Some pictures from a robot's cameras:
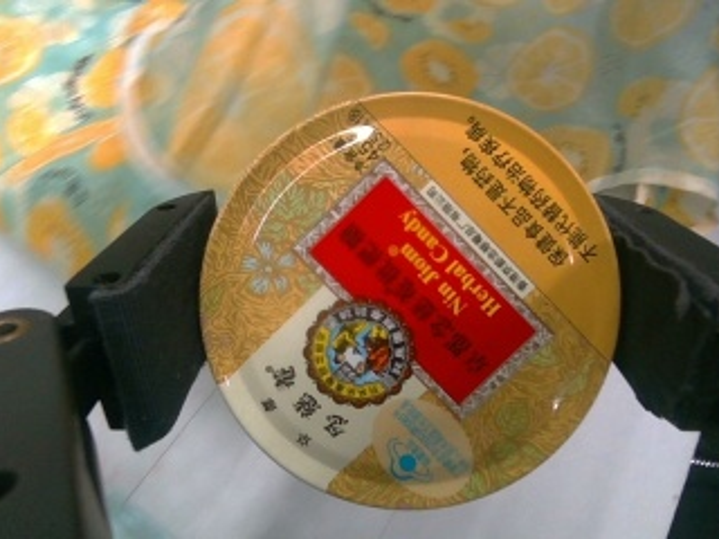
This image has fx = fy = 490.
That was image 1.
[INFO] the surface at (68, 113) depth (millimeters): 249
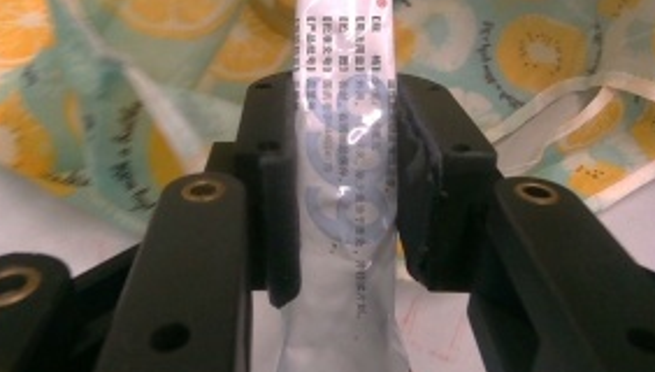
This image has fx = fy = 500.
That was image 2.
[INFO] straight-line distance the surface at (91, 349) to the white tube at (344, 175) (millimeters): 55
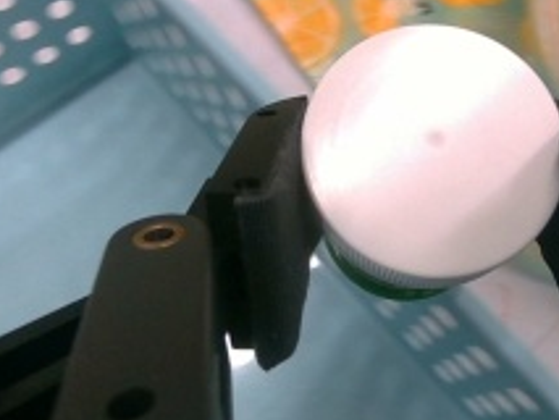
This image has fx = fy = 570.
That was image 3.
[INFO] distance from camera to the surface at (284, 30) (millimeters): 256
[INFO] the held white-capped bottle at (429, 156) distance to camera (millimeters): 88
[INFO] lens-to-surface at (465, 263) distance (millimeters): 85
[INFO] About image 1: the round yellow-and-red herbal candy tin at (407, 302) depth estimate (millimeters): 75
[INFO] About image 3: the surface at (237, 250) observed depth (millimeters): 84
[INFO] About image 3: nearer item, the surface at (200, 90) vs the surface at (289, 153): surface at (289, 153)
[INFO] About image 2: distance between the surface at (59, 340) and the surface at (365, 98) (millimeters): 69
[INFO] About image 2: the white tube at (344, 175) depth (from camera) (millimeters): 102
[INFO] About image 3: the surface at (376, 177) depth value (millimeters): 88
